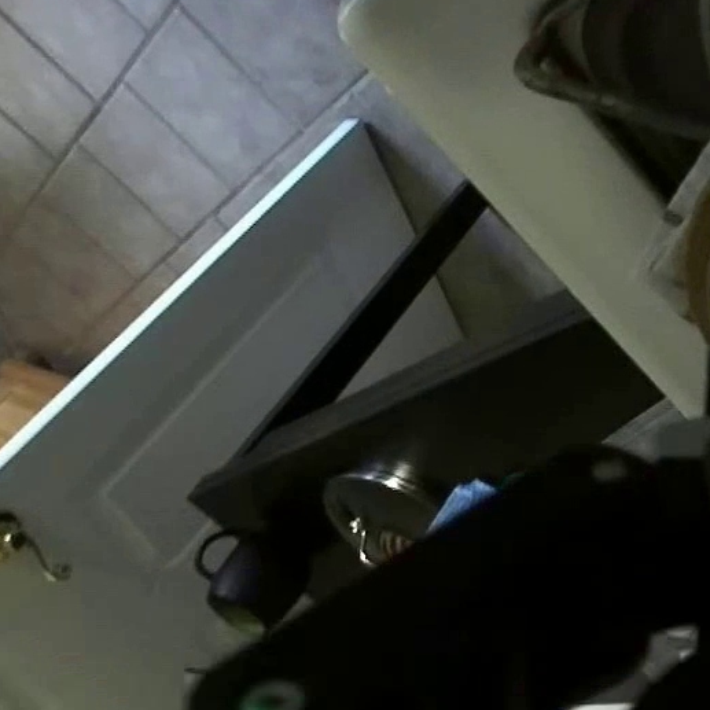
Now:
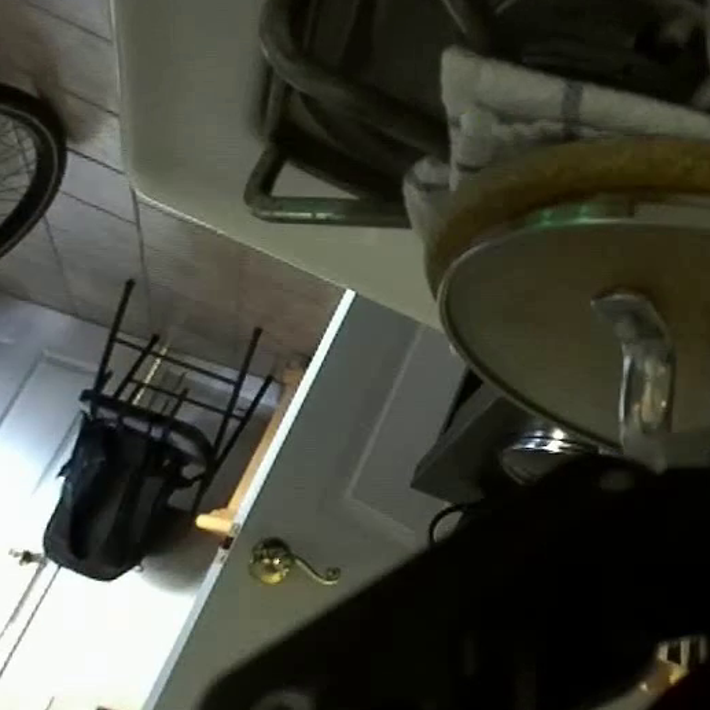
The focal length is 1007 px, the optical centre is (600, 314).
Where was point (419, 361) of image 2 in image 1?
[229, 376]
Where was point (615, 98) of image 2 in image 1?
out of view
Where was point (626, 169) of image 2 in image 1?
out of view
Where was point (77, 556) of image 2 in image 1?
out of view
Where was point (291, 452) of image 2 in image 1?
[62, 425]
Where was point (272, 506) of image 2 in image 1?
[20, 476]
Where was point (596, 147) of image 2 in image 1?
out of view
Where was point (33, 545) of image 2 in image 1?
out of view
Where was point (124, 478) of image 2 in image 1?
out of view
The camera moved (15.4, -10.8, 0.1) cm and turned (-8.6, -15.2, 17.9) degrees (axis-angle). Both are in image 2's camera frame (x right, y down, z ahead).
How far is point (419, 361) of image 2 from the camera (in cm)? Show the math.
Same point in image 1: (229, 376)
Lens distortion: small
Corrected for the turn = (229, 376) rotated by (8.6, 15.2, -17.9) degrees = (520, 291)
Parallax in x = 520 - 419 = 101 px
Pixels from centre = 520 - 600 = -80 px
Depth = (focal length * move right - pixels from centre * move ahead) / parallax = (1007 * 15.4 - (-80) * 0.1) / 101 = (15507.8 - (-8)) / 101 = 15515.8 / 101 = 153.6 cm
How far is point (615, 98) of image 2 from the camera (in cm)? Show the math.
Same point in image 1: out of view, so can't triangulate
Estimated depth ≈ 23.3 cm
